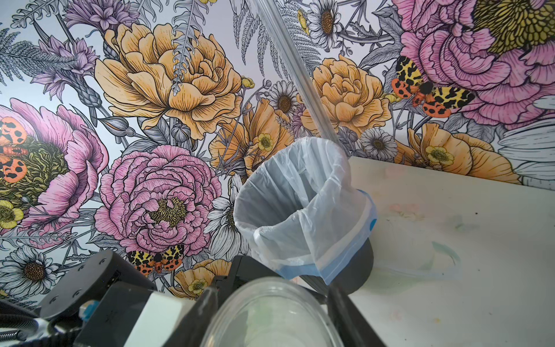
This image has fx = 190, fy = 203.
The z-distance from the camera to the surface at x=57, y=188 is 48.7 cm.
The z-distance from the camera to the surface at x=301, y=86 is 66.6 cm.
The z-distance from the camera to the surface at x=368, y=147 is 65.8 cm.
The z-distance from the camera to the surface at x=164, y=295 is 10.7 cm.
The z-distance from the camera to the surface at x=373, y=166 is 64.5 cm.
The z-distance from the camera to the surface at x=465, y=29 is 31.0 cm.
